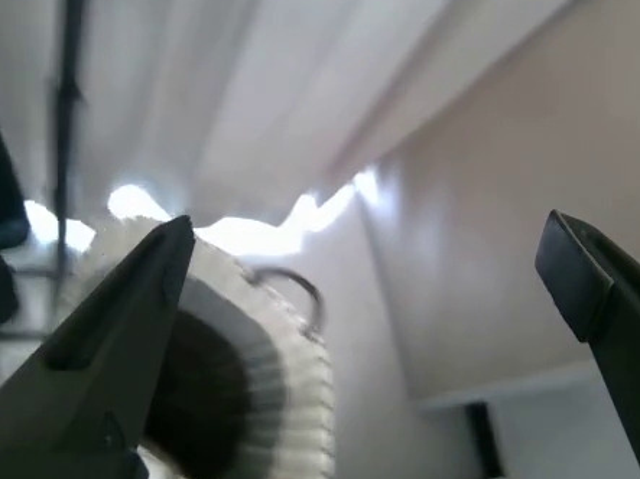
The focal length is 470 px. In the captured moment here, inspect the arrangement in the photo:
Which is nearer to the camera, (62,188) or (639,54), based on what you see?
(62,188)

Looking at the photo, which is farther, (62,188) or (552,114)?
(552,114)

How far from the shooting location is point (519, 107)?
1.076 m

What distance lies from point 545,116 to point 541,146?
67 millimetres

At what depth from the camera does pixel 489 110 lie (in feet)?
3.755

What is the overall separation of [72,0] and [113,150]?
54.7cm

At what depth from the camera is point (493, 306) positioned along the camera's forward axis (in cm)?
113.2

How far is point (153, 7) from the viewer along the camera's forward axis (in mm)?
620

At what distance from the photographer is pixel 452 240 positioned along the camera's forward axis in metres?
1.247

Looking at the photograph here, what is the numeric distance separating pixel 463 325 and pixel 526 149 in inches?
18.69

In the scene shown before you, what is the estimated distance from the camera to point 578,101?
37.59 inches

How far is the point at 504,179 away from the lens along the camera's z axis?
3.651 ft

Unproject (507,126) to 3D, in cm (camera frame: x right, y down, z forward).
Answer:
(45.3, -27.3, 110.3)

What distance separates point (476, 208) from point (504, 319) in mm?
288

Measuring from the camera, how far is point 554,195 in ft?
3.294

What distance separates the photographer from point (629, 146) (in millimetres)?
871

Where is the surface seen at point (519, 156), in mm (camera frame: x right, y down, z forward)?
(470, -196, 1079)

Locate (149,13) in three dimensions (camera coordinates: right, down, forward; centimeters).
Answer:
(-22.9, -30.5, 62.5)

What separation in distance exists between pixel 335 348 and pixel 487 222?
1.859 feet

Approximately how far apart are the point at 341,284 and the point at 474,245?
1.415 feet
